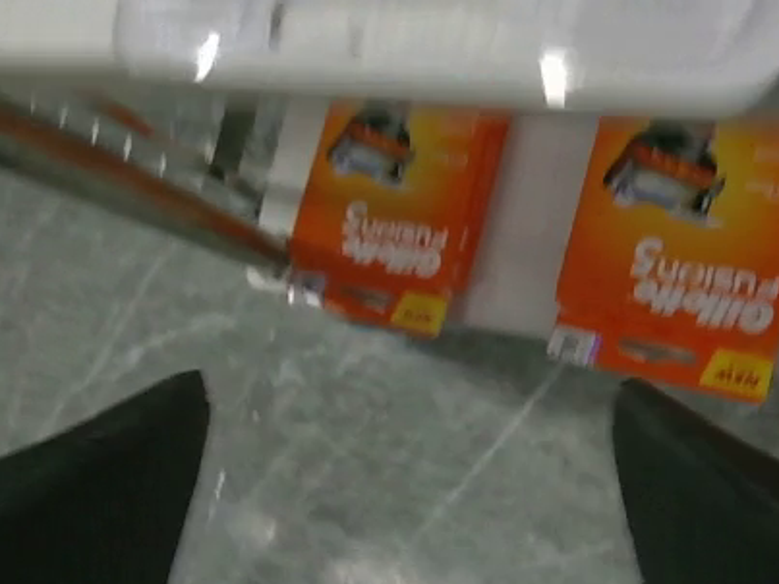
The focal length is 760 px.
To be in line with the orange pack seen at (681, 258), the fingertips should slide 0.115m right.
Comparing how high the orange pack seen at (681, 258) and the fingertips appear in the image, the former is higher.
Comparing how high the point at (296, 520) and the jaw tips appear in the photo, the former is lower.
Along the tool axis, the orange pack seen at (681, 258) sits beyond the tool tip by 0.150m.
